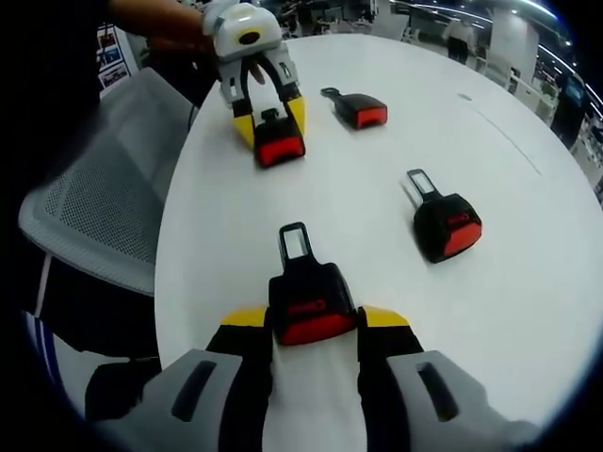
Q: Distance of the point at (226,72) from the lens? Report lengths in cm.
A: 17.8 centimeters
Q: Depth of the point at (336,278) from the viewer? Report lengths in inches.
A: 5.0 inches
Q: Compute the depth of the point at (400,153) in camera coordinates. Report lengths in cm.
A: 20.9 centimeters
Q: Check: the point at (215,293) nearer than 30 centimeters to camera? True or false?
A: true
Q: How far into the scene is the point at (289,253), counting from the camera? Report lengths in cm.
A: 15.5 centimeters
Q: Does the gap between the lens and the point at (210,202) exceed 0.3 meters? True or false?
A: false
